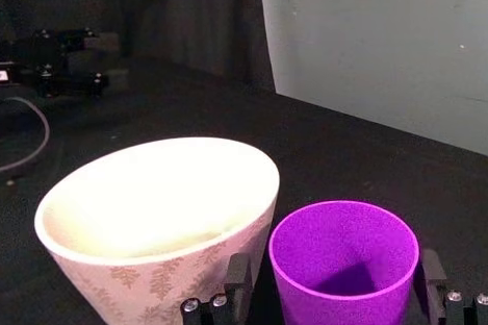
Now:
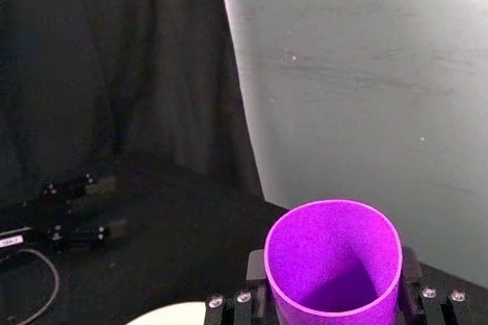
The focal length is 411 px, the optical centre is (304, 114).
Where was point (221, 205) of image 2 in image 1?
[234, 97]
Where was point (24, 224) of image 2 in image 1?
[9, 59]
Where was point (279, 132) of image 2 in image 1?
[300, 50]
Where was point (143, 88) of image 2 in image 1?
out of view
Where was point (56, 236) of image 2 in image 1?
[45, 74]
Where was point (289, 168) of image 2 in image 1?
[309, 89]
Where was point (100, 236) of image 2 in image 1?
[96, 81]
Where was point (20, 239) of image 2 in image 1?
[4, 75]
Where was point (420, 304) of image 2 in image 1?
on the gripper
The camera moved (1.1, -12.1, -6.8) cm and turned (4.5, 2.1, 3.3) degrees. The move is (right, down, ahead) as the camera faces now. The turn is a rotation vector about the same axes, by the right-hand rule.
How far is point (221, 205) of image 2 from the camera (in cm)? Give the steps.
Match in image 1: (234, 97)
Lens distortion: small
Corrected for the turn = (234, 97) rotated by (-4.5, -2.1, -3.3) degrees = (218, 134)
Shift in y = 134 − 205 = -71 px
Pixels from centre = 134 − 114 = 20 px
Depth = (focal length × move down − pixels from centre × move ahead) ÷ shift = (411 × (-12.1) − 20 × (-6.8)) ÷ (-71) = (-4973.1 − (-136)) ÷ (-71) = -4837.1 ÷ (-71) = 68.1 cm
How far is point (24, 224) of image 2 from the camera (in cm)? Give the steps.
Match in image 1: (9, 59)
Lens distortion: small
Corrected for the turn = (9, 59) rotated by (-4.5, -2.1, -3.3) degrees = (-14, 108)
Shift in y = 108 − 224 = -116 px
Pixels from centre = 108 − 114 = -6 px
Depth = (focal length × move down − pixels from centre × move ahead) ÷ shift = (411 × (-12.1) − (-6) × (-6.8)) ÷ (-116) = (-4973.1 − 40.8) ÷ (-116) = -5013.9 ÷ (-116) = 43.2 cm
